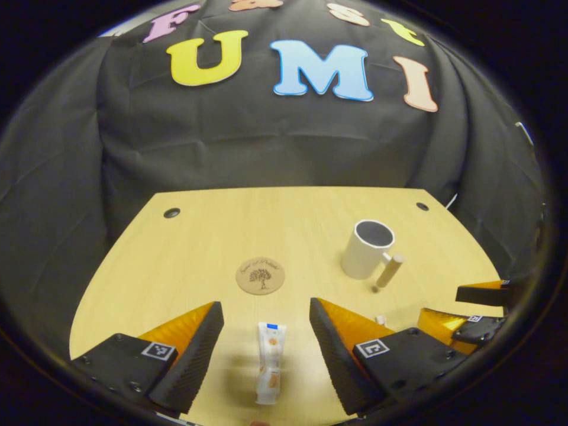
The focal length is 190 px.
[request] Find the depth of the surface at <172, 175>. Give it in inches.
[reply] 30.1 in
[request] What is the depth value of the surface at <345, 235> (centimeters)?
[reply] 46.1 cm
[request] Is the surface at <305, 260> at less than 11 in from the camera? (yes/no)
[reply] no
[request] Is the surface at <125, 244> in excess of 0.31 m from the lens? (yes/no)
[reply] yes
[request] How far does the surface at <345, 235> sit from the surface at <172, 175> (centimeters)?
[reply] 79.0 cm
